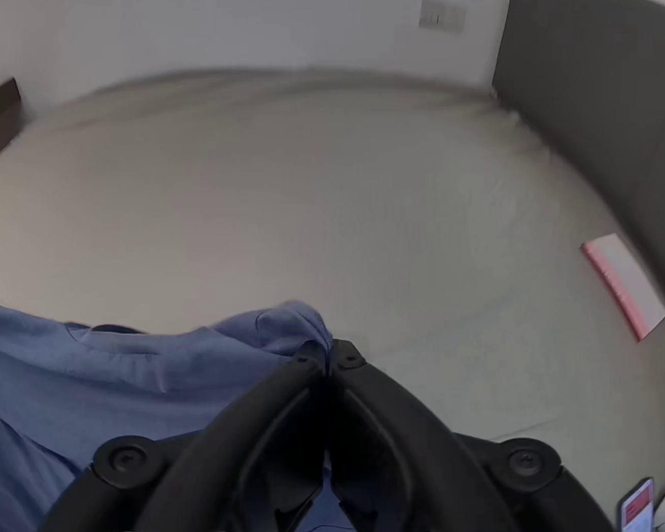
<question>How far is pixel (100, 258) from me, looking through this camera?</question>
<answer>335 mm</answer>
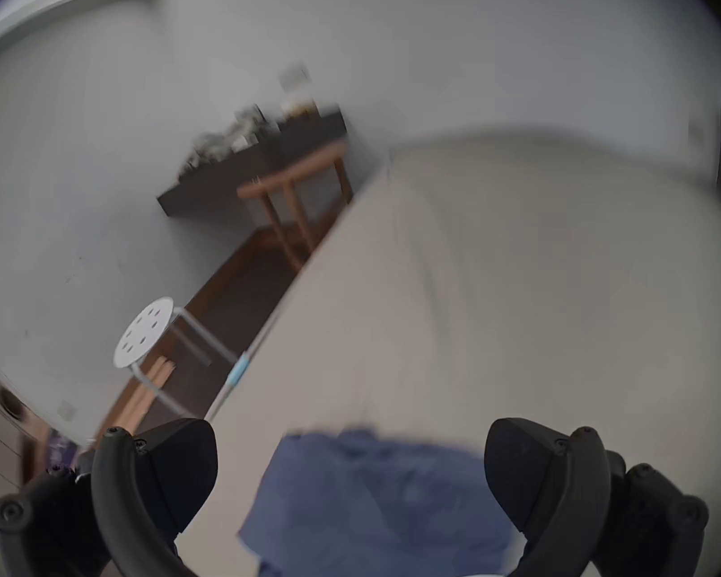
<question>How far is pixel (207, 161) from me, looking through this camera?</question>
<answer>962 mm</answer>
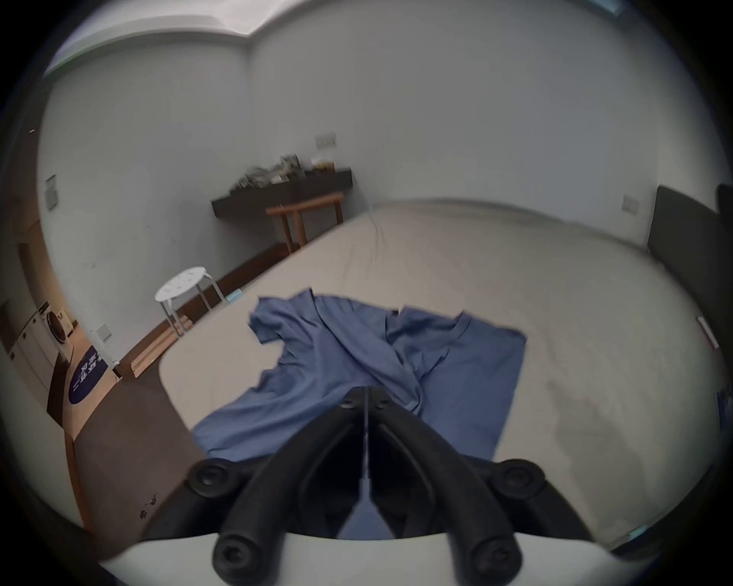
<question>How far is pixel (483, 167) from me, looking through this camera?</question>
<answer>1018 mm</answer>
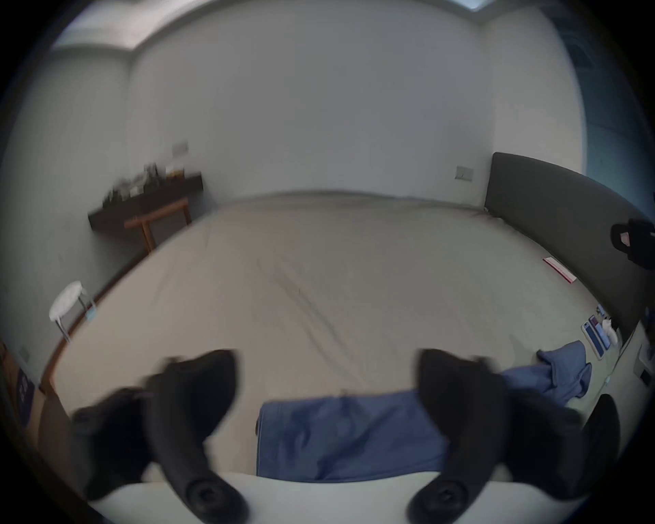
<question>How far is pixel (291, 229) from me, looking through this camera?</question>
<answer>729 mm</answer>
